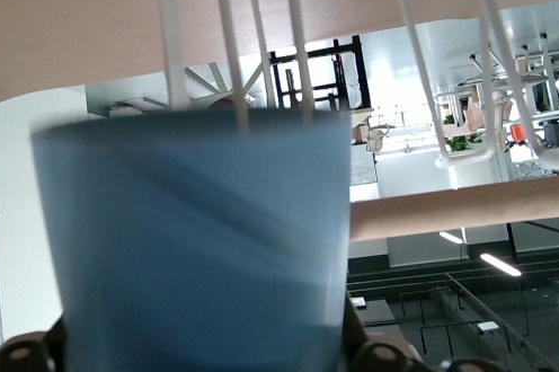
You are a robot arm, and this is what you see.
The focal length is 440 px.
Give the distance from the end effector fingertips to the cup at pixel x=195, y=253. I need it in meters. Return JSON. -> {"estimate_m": 0.082}
